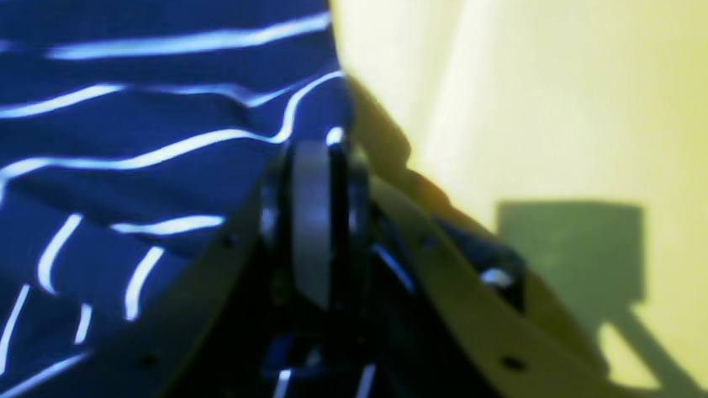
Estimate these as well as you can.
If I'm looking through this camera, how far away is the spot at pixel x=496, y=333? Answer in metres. 0.065 m
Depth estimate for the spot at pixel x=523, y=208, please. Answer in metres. 0.154 m
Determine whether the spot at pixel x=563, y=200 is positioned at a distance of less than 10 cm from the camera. no
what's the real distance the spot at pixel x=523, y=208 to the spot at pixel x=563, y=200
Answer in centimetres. 1.3 cm
